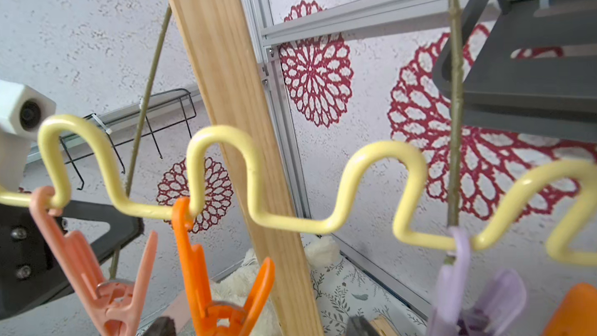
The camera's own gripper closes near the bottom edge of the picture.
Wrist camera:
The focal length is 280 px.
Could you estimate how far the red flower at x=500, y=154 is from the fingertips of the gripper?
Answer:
33.7 cm
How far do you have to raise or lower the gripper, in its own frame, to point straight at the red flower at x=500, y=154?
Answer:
down by 2.8 cm
